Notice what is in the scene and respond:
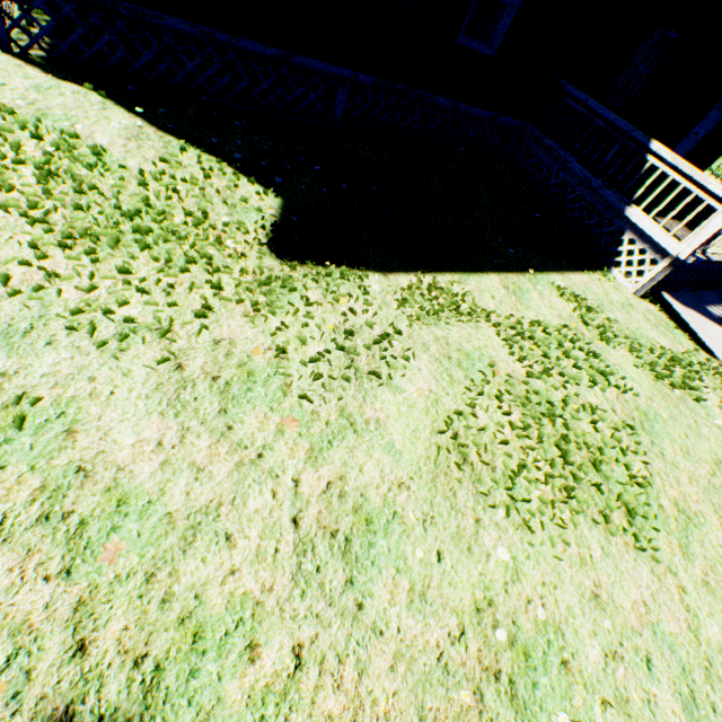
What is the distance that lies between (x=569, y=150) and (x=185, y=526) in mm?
11162

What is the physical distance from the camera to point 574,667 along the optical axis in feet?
8.41

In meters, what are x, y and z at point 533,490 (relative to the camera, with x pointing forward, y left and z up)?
(3.30, -1.57, -1.18)

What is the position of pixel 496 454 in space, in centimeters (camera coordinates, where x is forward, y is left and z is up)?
(340, -128, -88)

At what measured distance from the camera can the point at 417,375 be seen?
3785mm

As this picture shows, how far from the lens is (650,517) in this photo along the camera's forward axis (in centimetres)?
350

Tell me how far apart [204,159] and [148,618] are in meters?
5.18

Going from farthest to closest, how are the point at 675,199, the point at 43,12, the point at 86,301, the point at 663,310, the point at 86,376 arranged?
the point at 675,199 → the point at 663,310 → the point at 43,12 → the point at 86,301 → the point at 86,376

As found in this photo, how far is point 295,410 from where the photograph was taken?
3.01m

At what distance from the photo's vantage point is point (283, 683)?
202 centimetres

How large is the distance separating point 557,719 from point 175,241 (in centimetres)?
496

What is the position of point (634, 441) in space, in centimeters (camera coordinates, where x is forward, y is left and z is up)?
(411, -311, -92)

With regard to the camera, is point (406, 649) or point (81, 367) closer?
point (406, 649)

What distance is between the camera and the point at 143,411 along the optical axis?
261 centimetres

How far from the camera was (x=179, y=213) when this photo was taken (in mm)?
3979

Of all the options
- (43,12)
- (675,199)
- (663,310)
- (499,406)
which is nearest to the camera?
(499,406)

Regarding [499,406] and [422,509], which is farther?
[499,406]

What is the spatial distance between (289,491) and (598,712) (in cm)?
258

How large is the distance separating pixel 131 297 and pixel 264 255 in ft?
4.85

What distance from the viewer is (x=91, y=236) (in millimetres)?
3371

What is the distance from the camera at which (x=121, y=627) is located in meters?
1.92

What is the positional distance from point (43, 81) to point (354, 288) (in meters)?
4.89
